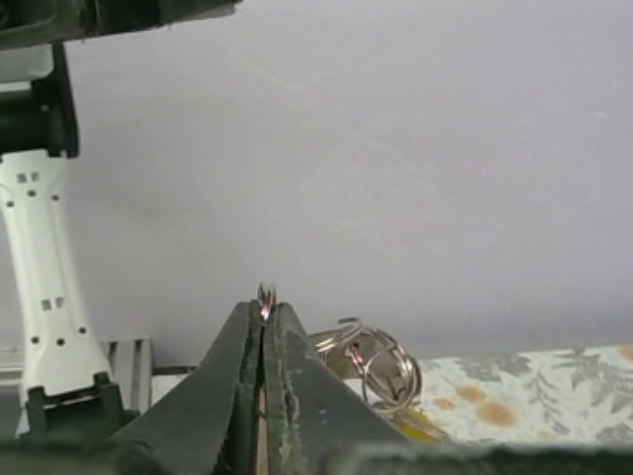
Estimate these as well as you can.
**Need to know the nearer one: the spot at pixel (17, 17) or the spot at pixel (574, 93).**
spot at pixel (17, 17)

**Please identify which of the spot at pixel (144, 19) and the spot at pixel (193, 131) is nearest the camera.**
spot at pixel (144, 19)

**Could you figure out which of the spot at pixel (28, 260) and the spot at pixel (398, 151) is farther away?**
spot at pixel (398, 151)

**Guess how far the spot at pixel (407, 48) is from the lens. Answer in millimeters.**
771

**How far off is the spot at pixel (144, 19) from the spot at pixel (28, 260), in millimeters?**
339

